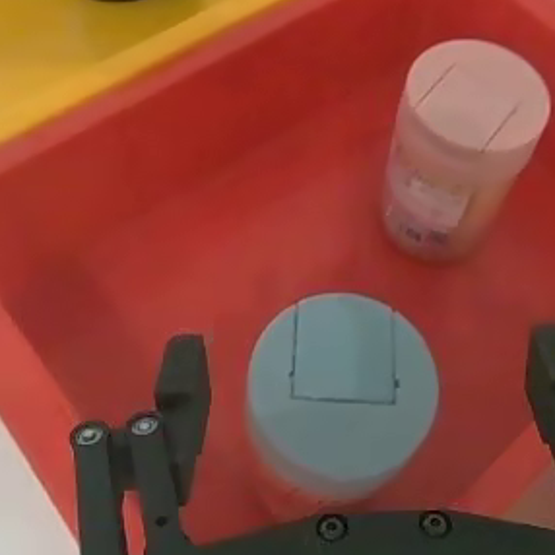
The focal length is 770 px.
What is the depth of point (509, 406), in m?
0.28
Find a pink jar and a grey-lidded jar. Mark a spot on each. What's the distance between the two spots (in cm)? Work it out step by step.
Pink jar: at (460, 152), depth ≈ 24.7 cm
Grey-lidded jar: at (338, 385), depth ≈ 19.4 cm
Difference across the image ≈ 7.3 cm
Depth difference = 24.7 − 19.4 = 5.3 cm
Total distance = √(difference across the image² + depth difference²) = √(7.3² + 5.3²) = 9.0 cm
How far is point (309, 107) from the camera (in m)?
0.34
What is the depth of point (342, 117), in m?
0.35
